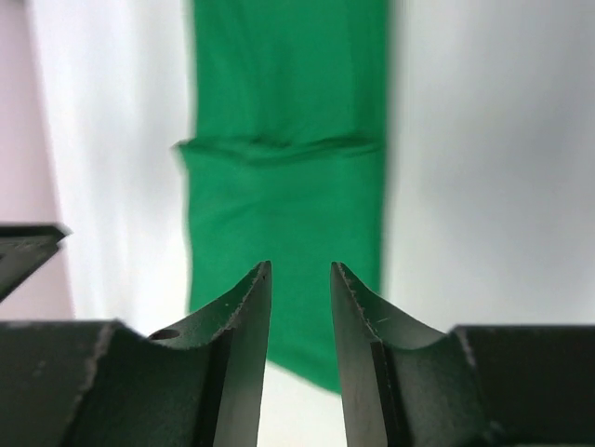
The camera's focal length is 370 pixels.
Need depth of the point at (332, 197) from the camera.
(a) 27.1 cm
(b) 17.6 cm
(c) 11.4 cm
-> (a)
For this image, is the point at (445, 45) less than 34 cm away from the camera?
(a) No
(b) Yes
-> (b)
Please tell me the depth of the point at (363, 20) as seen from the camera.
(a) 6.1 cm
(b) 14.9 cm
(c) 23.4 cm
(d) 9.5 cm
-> (c)
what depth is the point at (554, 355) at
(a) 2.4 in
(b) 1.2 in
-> (b)
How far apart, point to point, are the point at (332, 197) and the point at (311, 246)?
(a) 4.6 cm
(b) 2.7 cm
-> (a)
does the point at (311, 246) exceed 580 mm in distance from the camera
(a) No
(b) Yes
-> (a)
